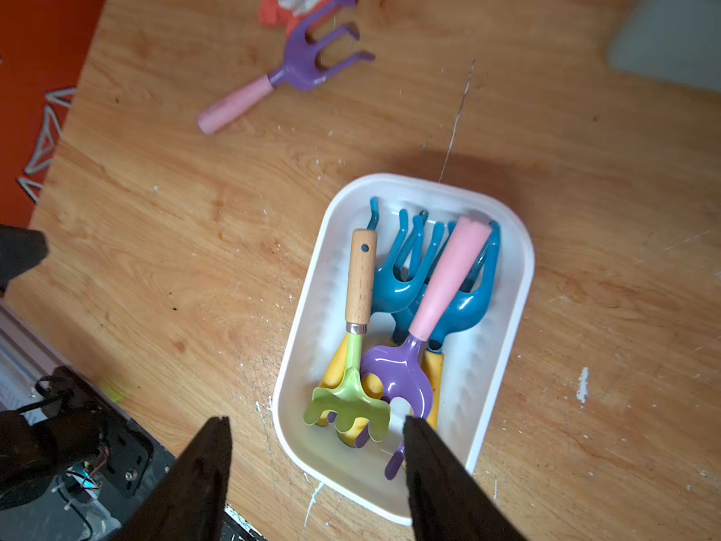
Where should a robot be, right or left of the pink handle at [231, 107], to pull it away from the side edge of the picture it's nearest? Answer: Right
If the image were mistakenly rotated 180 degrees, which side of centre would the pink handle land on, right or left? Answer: Right
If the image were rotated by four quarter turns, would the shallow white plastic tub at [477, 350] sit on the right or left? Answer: Right
